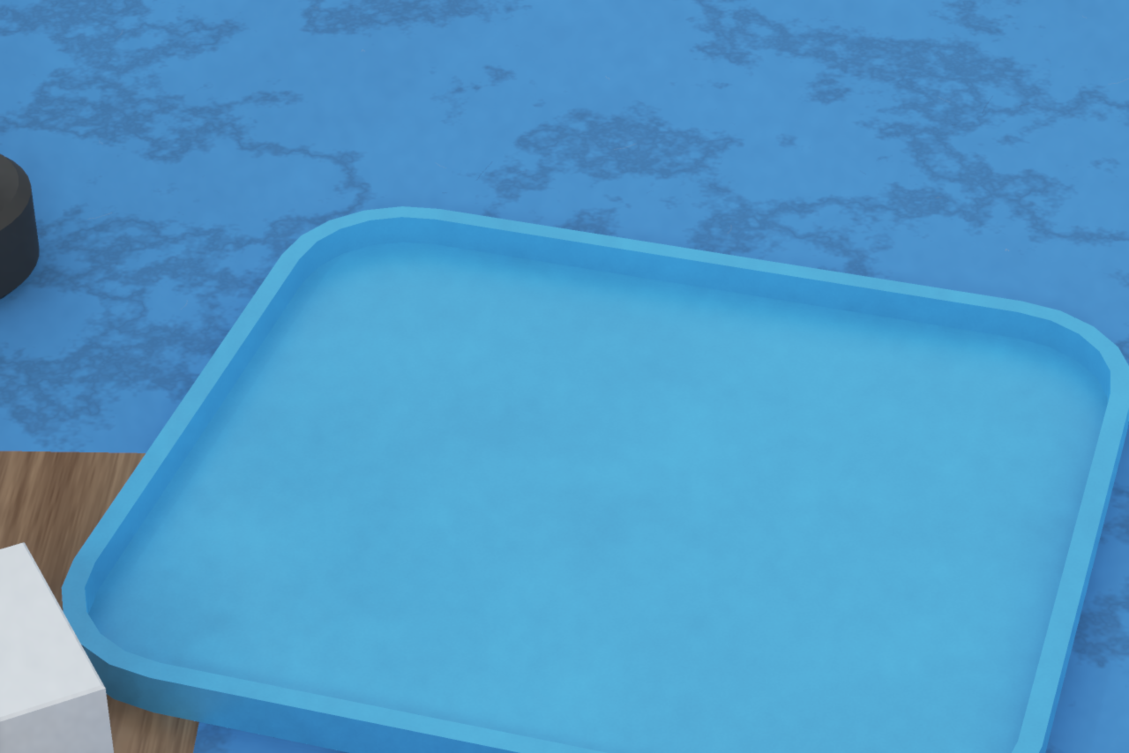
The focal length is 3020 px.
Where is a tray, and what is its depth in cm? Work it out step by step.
Position in the image: (609, 504)
Edges: (153, 442), (1085, 590)
Span in the image = sqrt((1085 - 153)^2 + (590 - 442)^2) = 944 px
Physical span: about 30.9 cm
Depth = focal length * physical span / span in the image = 3020 * 30.9 / 944 = 98.9 cm
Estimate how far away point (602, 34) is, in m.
1.256
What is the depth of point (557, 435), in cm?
102.7
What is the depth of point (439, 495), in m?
1.000
